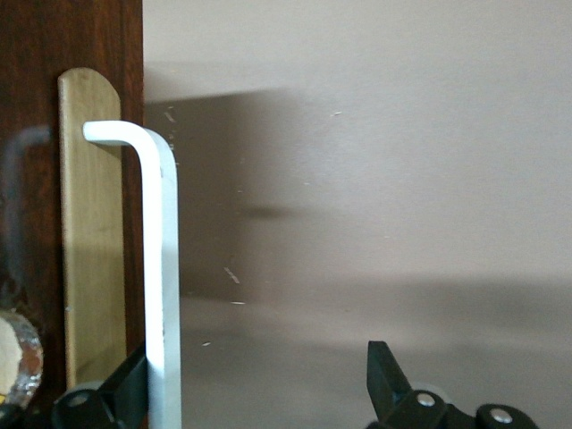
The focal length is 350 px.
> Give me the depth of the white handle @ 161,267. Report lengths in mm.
roughly 122mm
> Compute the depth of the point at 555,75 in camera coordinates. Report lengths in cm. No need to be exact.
roughly 22cm
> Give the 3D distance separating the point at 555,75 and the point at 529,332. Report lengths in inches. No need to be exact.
roughly 7in
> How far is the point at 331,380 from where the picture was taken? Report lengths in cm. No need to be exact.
roughly 27cm
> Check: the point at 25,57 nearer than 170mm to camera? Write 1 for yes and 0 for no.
1
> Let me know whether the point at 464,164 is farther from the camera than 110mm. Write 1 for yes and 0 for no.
1
